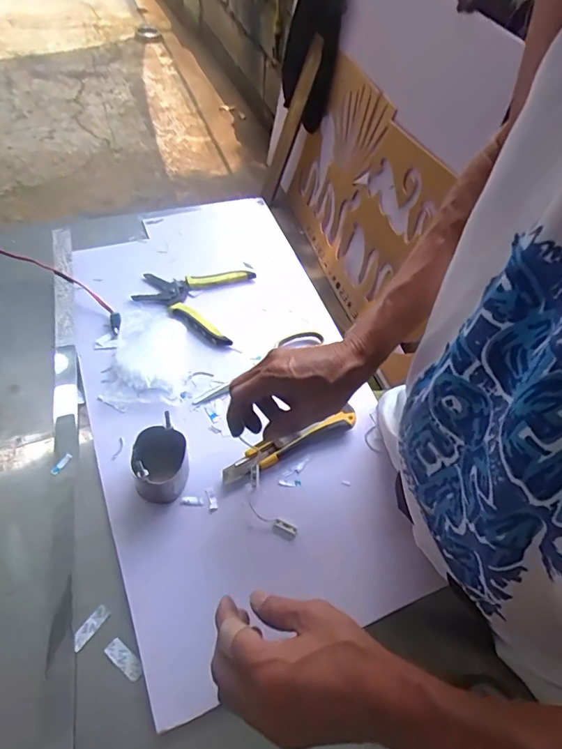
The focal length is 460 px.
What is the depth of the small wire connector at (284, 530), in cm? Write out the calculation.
Opposite edges: (273, 523), (296, 535)
Physical span across the line of sight ≈ 2.7 cm
Span in the image = √((296 - 273)² + (535 - 523)²) = 26 px
Depth = focal length × physical span / span in the image = 460 × 2.7 / 26 = 47.8 cm
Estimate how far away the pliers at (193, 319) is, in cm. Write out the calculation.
Opposite edges: (142, 277), (256, 277)
Physical span across the line of sight ≈ 15.9 cm
Span in the image = 256 - 142 = 114 px
Depth = focal length × physical span / span in the image = 460 × 15.9 / 114 = 64.2 cm
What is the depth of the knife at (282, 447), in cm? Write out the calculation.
Opposite edges: (222, 476), (355, 411)
Physical span across the line of sight ≈ 16.6 cm
Span in the image = √((355 - 222)² + (476 - 411)²) = 148 px
Depth = focal length × physical span / span in the image = 460 × 16.6 / 148 = 51.6 cm
